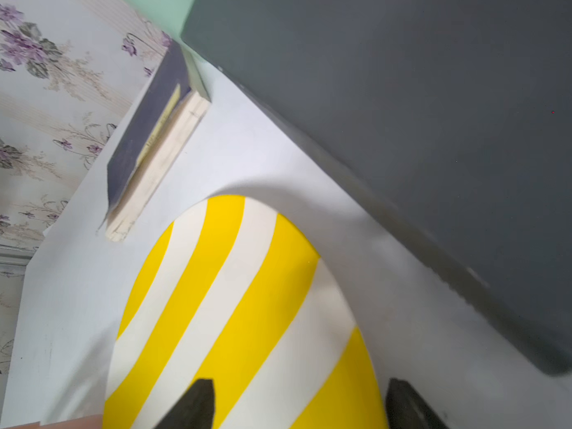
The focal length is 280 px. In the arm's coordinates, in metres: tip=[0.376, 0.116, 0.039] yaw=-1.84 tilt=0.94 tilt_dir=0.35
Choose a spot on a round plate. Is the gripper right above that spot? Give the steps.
Round plate: pixel (239, 325)
Where the gripper would land: (333, 382)
Offset right in the picture ≈ -0.062 m
Offset up in the picture ≈ 0.019 m
Picture right, in the arm's axes = (cos(yaw), sin(yaw)) = (cos(-1.84), sin(-1.84)) = (-0.266, -0.964)
Picture up, in the arm's axes = (-sin(yaw), cos(yaw)) = (0.964, -0.266)
Move = offset right × picture right + offset up × picture up = -0.062 × (-0.266, -0.964) + 0.019 × (0.964, -0.266) = (0.035, 0.055) m
New position = tip + move = (0.376, 0.116) + (0.035, 0.055) = (0.411, 0.171) m
Length of the move = √(0.035² + 0.055²) = 0.065 m
Lined up (within 0.02 m)? 0.065 ≥ 0.02, so no
